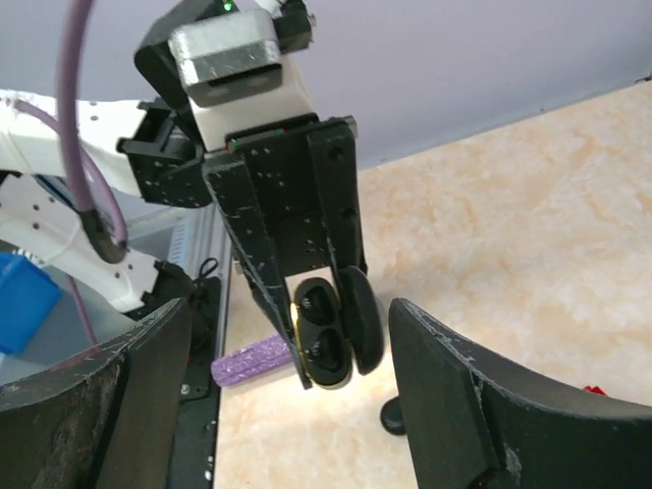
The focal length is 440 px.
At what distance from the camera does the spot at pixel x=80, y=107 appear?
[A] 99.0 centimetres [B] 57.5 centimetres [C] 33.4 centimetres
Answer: C
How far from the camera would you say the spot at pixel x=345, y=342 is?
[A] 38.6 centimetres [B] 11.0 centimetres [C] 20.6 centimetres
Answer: C
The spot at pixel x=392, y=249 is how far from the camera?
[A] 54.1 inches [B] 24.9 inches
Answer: B
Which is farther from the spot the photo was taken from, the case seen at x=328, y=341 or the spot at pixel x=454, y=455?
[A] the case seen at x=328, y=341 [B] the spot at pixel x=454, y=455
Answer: A
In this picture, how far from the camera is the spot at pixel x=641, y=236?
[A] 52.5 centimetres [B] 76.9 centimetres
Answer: A
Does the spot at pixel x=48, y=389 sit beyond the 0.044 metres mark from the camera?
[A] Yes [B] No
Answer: A
